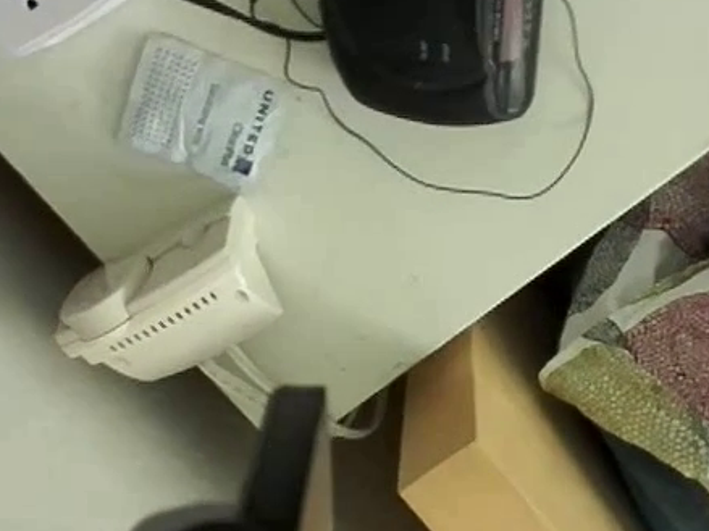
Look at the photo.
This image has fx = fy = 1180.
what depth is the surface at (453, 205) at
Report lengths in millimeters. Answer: 632 millimetres
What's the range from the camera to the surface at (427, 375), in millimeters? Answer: 701 millimetres
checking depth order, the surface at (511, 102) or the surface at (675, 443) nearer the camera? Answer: the surface at (511, 102)
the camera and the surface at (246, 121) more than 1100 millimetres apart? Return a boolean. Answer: false
